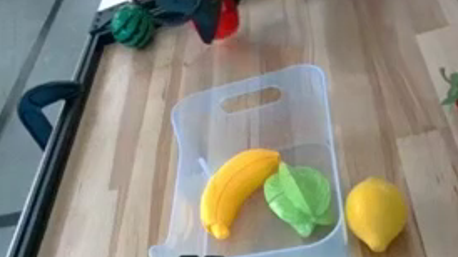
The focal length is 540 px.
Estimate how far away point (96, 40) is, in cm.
83.6
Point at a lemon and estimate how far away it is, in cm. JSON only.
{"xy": [378, 212], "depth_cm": 39.3}
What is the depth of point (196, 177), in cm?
54.9
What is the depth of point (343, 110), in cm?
52.4
